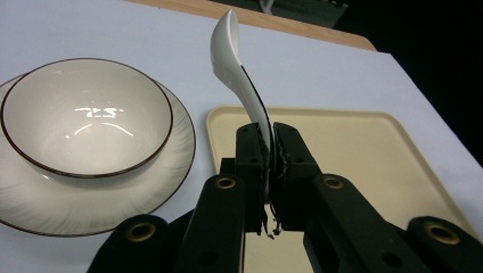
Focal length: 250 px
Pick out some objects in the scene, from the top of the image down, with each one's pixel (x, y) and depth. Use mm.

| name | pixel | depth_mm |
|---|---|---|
| white bowl | [84, 117] | 235 |
| beige tray | [373, 150] | 402 |
| white plate | [35, 200] | 189 |

